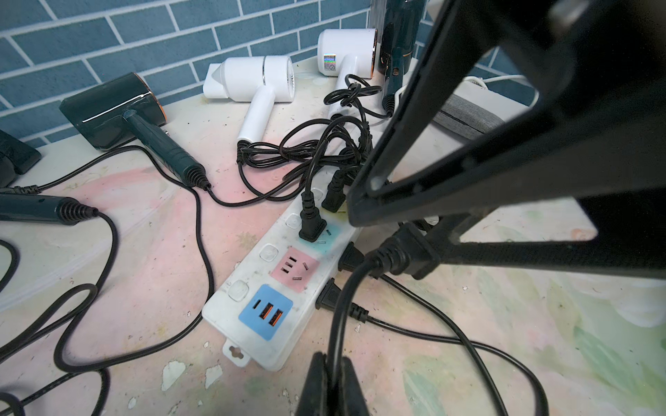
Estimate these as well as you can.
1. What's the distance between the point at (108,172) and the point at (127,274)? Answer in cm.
17.8 cm
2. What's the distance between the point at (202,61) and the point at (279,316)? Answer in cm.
49.8 cm
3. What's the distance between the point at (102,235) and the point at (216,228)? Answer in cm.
13.2 cm
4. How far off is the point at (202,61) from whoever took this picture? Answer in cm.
45.5 cm
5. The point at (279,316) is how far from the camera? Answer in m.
0.187 m
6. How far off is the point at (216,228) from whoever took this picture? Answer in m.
0.272 m
